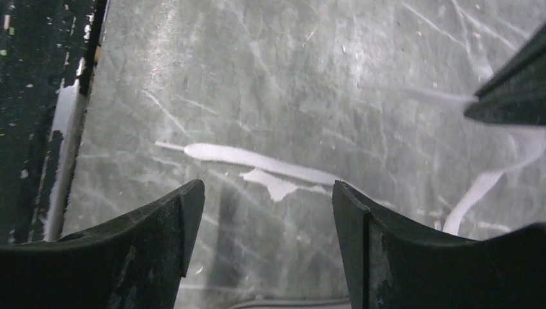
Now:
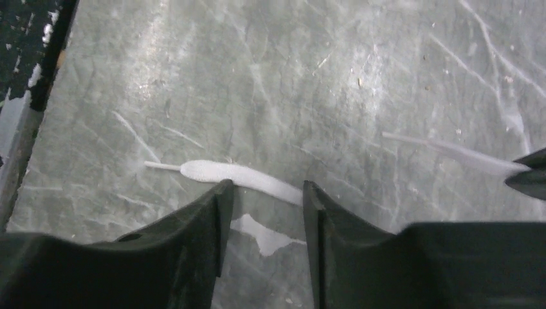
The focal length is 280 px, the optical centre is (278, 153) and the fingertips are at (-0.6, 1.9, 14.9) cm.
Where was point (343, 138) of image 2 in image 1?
[333, 98]
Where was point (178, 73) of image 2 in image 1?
[191, 55]
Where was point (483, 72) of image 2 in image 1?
[453, 31]
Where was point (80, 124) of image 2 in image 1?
[118, 103]
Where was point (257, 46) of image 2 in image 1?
[254, 26]
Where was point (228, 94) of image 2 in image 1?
[234, 69]
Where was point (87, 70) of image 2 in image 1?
[120, 59]
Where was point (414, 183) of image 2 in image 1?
[399, 132]
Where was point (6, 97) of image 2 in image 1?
[60, 86]
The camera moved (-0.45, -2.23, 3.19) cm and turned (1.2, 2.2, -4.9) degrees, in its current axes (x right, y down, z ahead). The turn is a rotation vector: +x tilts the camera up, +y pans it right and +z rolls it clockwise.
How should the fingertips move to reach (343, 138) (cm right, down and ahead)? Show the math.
Same point in image 1: (333, 98)
Lens distortion: small
With the camera's turn undone = (333, 98) rotated by (-1.2, -2.2, 4.9) degrees = (326, 109)
Disparity in y = 109 - 138 = -29 px
Pixels from centre = 109 - 153 = -44 px
Depth = (focal length · move down - pixels from centre · move ahead) / disparity = (280 · (-2.23) - (-44) · 3.19) / (-29) = (-624.4 - (-140.36)) / (-29) = -484.04 / (-29) = 16.7 cm
Right of the camera = (x - centre x) · depth / focal length = (343 - 278) · 16.7 / 280 = 3.9 cm
Down from the camera = (y - centre y) · depth / focal length = (138 - 153) · 16.7 / 280 = -0.9 cm
Offset = (right, down, depth) - fingertips = (3.9, -0.9, 16.7) - (-0.6, 1.9, 14.9) = (4.5, -2.8, 1.8) cm
Would the fingertips close on that exact spot? no
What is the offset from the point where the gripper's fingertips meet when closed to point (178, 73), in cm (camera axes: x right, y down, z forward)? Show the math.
Same point in image 1: (191, 55)
Lens distortion: small
With the camera's turn undone = (191, 55) rotated by (-1.2, -2.2, 4.9) degrees = (188, 53)
Disparity in y = 53 - 73 = -20 px
Pixels from centre = 53 - 153 = -100 px
Depth = (focal length · move down - pixels from centre · move ahead) / disparity = (280 · (-2.23) - (-100) · 3.19) / (-20) = (-624.4 - (-319)) / (-20) = -305.4 / (-20) = 15.3 cm
Right of the camera = (x - centre x) · depth / focal length = (178 - 278) · 15.3 / 280 = -5.5 cm
Down from the camera = (y - centre y) · depth / focal length = (73 - 153) · 15.3 / 280 = -4.4 cm
Offset = (right, down, depth) - fingertips = (-5.5, -4.4, 15.3) - (-0.6, 1.9, 14.9) = (-4.9, -6.3, 0.4) cm
Would the fingertips close on that exact spot? no
